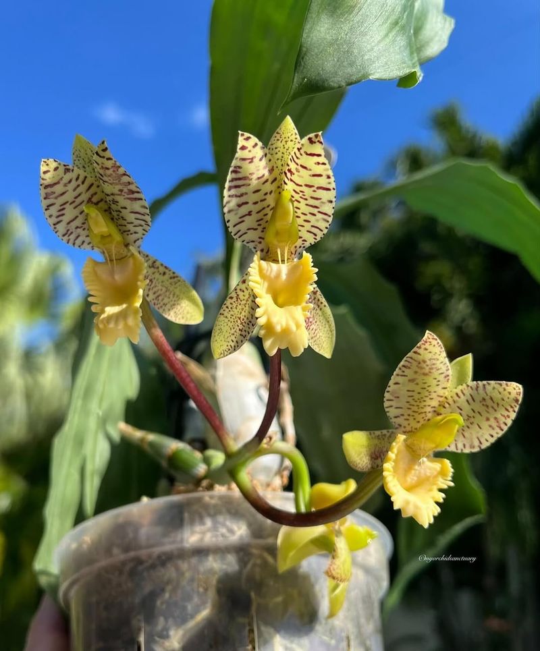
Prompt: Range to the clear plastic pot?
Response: 29.6 cm

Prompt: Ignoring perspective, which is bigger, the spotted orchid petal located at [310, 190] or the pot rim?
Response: the pot rim

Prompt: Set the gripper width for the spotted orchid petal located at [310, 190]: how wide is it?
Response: 1.4 cm

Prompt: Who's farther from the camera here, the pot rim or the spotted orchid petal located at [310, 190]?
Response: the pot rim

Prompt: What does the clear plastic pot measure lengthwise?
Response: 10.0 cm

